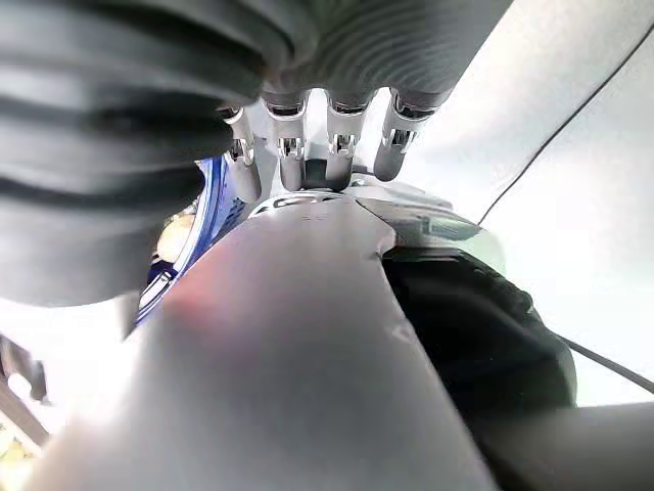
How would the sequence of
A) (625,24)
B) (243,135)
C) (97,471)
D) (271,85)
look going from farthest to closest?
1. (625,24)
2. (243,135)
3. (271,85)
4. (97,471)

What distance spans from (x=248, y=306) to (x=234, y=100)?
41 mm

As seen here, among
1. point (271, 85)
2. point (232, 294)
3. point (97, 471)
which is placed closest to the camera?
point (97, 471)

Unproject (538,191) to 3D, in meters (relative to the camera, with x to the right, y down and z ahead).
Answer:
(0.422, -0.135, 0.605)

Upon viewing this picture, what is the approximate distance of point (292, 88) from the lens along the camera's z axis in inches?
3.89

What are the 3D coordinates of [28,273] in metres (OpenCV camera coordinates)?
(-0.048, 0.002, 0.056)

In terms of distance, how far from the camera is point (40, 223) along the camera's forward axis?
0.051 m

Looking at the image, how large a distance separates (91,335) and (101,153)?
4.2 centimetres

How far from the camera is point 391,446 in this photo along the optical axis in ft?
0.151

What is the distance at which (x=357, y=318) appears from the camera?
0.068m

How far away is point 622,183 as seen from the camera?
0.570 m

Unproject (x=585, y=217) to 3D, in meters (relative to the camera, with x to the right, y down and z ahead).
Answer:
(0.494, -0.085, 0.587)

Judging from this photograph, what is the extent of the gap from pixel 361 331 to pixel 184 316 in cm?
3.7

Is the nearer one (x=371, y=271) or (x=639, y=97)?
(x=371, y=271)

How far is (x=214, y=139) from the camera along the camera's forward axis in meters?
0.064

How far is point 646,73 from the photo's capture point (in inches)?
21.47

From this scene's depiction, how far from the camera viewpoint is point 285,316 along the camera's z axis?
6.7 cm

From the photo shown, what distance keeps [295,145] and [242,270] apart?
8.4 cm

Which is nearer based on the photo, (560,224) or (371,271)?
(371,271)

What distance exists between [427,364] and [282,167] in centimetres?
12.4

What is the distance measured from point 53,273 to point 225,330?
32 millimetres

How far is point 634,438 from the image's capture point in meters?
0.043

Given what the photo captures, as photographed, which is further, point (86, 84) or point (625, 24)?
point (625, 24)
